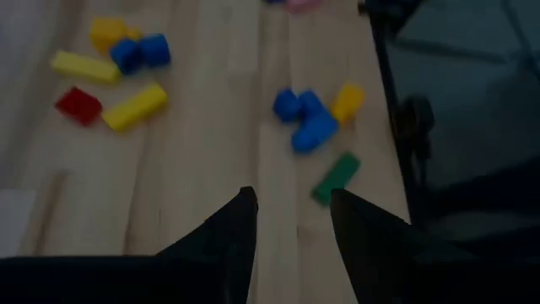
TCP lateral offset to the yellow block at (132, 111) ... left by 176mm
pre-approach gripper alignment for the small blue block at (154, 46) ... left by 158mm and up by 66mm
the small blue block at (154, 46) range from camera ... 341mm
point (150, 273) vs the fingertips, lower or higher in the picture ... lower
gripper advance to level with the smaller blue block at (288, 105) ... 248mm
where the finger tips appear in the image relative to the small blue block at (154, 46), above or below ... below
